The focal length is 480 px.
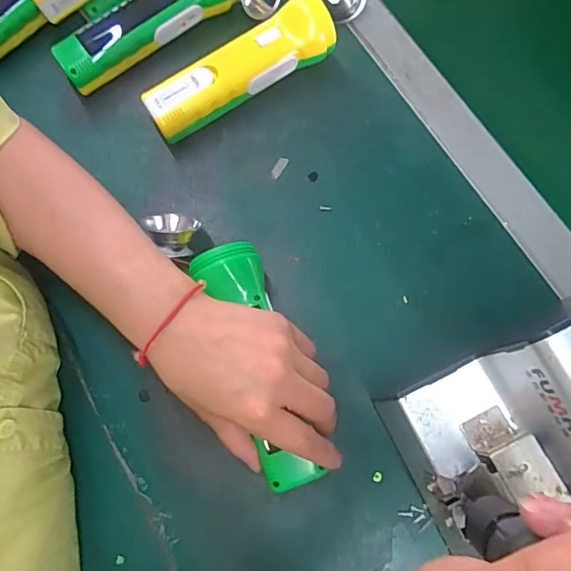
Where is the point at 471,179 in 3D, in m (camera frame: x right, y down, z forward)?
(0.151, -0.087, 0.390)

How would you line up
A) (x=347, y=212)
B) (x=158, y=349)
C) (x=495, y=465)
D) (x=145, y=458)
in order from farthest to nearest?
(x=347, y=212)
(x=145, y=458)
(x=158, y=349)
(x=495, y=465)

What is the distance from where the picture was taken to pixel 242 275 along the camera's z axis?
1.092 feet

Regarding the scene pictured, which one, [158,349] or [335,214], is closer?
[158,349]

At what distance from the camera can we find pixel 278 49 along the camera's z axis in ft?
1.213

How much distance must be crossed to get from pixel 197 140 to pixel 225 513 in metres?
0.292

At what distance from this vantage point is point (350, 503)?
1.102 feet

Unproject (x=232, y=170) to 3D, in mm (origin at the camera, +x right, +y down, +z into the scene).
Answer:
(-44, -96, 395)

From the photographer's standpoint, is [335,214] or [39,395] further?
[335,214]

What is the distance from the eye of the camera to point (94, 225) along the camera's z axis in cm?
28.6

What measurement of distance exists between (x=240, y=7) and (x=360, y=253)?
0.815 ft

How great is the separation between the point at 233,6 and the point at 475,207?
273mm

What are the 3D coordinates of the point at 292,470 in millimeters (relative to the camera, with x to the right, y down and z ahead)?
(4, 116, 308)

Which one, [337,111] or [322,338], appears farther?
[337,111]

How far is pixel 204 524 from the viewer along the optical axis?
33.3 centimetres

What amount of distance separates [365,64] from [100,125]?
23.6 cm

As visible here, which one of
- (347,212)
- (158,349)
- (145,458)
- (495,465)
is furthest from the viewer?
(347,212)

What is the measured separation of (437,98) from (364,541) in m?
0.349

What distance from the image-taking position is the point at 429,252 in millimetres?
377

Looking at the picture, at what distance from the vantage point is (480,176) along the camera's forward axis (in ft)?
1.278

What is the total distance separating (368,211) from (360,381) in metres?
0.132

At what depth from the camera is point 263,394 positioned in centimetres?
26.6

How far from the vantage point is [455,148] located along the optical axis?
1.297 feet
